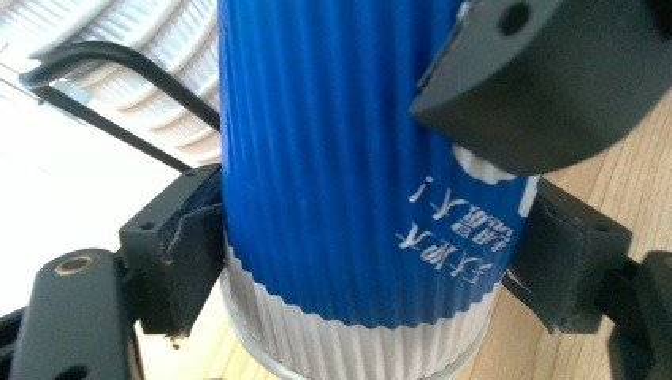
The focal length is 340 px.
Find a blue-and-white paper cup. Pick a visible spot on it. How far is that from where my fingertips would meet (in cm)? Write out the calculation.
Where the fingertips would meet: pixel (367, 209), depth ≈ 11.2 cm
Blue-and-white paper cup: pixel (376, 217), depth ≈ 6.2 cm
Ahead = object depth − fingertip depth = 6.2 − 11.2 = -5.0 cm
Right of the fingertips ≈ -0.3 cm
Down from the fingertips ≈ -0.2 cm
Distance = √(ahead² + right² + down²) = √((-5.0)² + (-0.3)² + (-0.2)²) = 5.0 cm
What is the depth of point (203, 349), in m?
0.192
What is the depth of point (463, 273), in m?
0.070
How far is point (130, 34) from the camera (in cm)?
11.7
